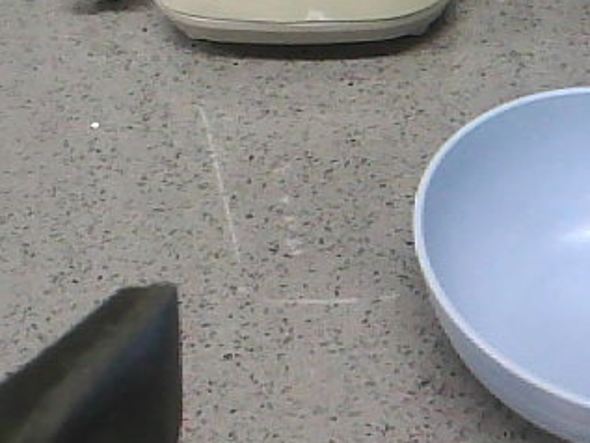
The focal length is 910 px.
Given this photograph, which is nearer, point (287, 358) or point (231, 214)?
point (287, 358)

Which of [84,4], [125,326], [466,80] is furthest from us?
[84,4]

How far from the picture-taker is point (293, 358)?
31.7 centimetres

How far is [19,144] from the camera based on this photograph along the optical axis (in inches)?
16.00

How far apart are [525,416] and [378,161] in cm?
14.5

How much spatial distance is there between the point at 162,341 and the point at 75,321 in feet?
0.791

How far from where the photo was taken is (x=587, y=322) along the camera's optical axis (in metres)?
0.308

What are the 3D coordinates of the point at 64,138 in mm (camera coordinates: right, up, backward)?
(-99, 36, -407)

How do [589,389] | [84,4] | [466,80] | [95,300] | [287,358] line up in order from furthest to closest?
[84,4]
[466,80]
[95,300]
[287,358]
[589,389]

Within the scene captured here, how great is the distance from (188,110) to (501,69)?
0.145m

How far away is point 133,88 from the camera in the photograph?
0.427 metres

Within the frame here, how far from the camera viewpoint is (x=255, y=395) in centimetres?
30.8

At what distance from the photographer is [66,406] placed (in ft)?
0.279

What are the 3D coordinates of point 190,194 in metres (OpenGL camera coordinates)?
(-0.042, 0.011, -0.375)

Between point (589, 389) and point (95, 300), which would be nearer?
point (589, 389)

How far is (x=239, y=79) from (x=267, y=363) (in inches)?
6.25

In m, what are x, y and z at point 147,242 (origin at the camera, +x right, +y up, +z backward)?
(-0.056, -0.008, -0.359)

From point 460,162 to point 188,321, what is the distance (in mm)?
110

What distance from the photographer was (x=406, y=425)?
0.295 metres

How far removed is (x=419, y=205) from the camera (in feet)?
0.923

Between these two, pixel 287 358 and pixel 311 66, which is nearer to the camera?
pixel 287 358

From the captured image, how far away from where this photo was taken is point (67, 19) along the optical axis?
472 millimetres
